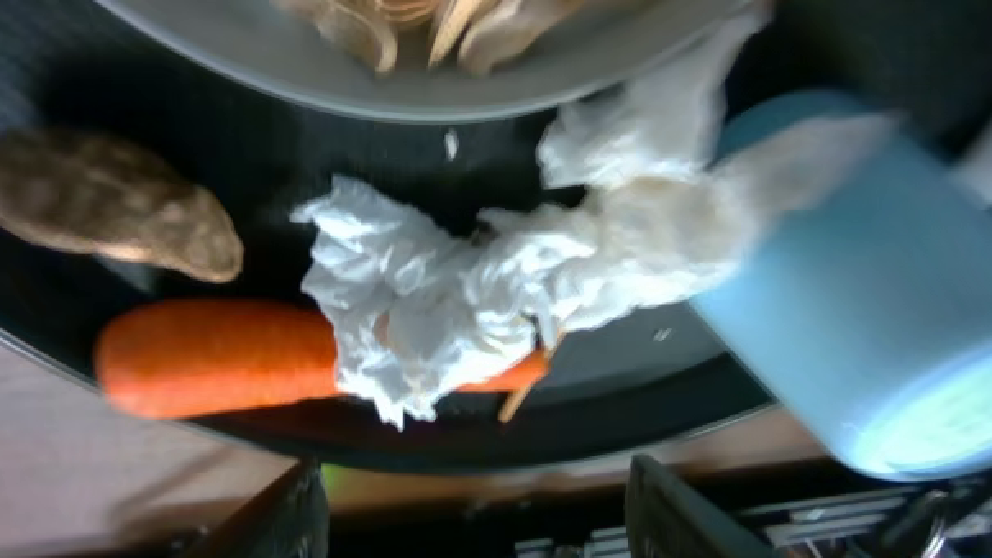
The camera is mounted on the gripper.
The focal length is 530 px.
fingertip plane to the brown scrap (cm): 4.3
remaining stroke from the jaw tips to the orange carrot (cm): 4.8
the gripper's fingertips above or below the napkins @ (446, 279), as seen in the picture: below
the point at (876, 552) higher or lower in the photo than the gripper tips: lower
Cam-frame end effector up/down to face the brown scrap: up
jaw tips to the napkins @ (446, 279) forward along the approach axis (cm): 7.0
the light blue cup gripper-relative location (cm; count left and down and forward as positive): [-8.9, -1.4, 4.0]
